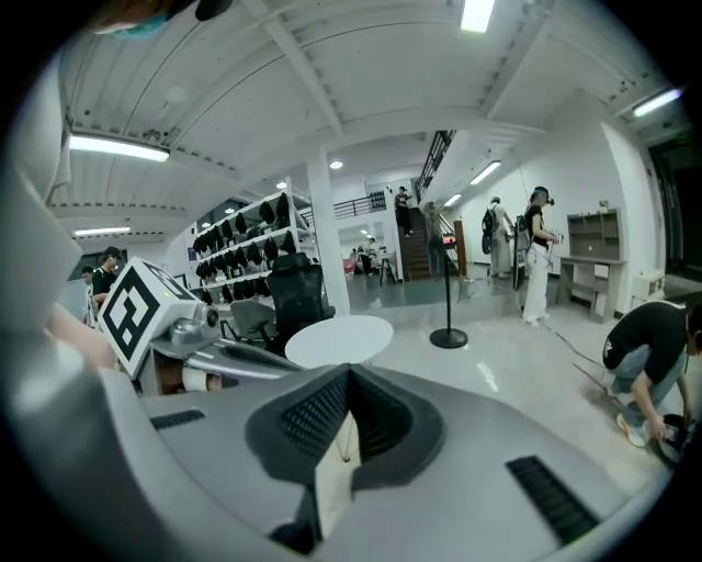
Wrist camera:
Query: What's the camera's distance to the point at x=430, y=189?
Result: The camera is 4.526 m from the point at x=430, y=189.
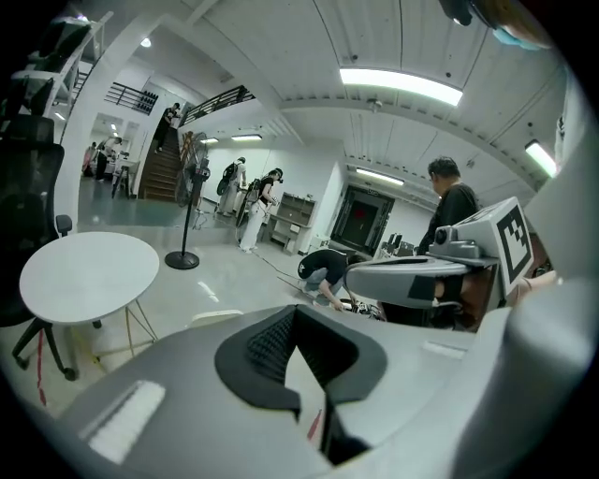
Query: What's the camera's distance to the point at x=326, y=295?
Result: The camera is 1.467 m from the point at x=326, y=295.
